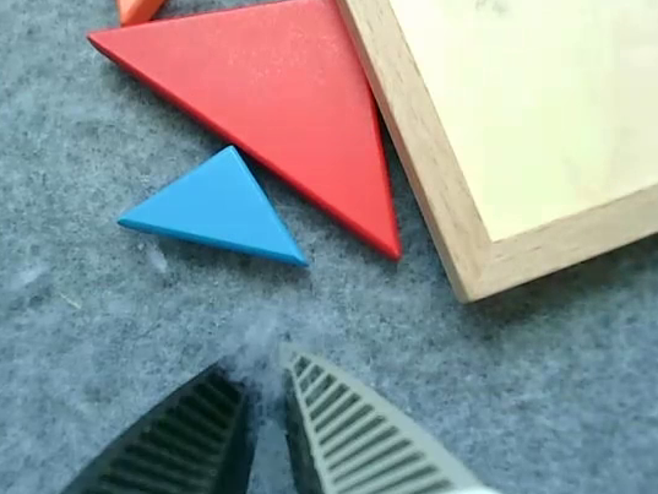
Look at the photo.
Work out how far the big red triangle at (283, 92) is from the camera's viewpoint.
around 134 mm
Compute the depth of the small light-blue triangle at (215, 209) in camera coordinates.
around 131 mm
Quick check: how far is the small light-blue triangle at (215, 209) from the big red triangle at (283, 92)?
around 33 mm
Estimate the camera's range to the point at (351, 48).
around 135 mm
distance camera the point at (601, 421)
around 128 mm
